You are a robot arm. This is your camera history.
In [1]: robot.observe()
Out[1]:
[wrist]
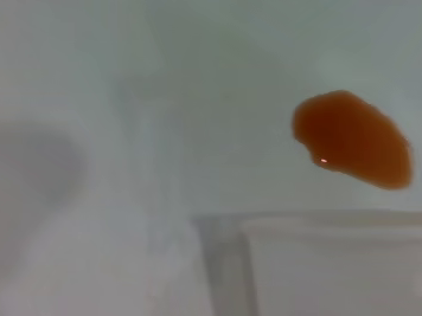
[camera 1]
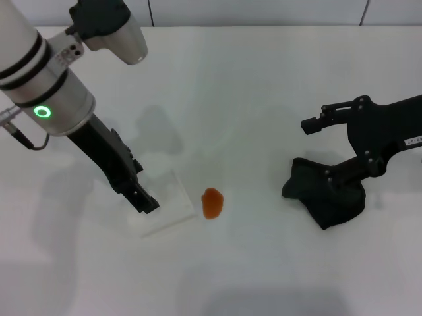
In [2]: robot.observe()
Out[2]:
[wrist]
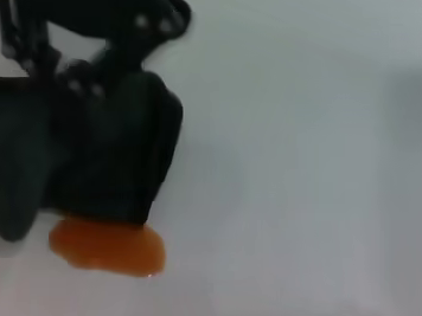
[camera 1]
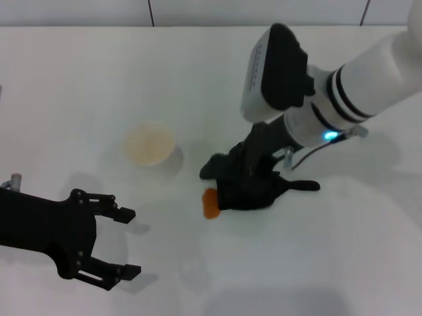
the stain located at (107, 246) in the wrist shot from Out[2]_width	0.021 m.
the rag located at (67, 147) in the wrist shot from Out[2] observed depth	0.304 m.
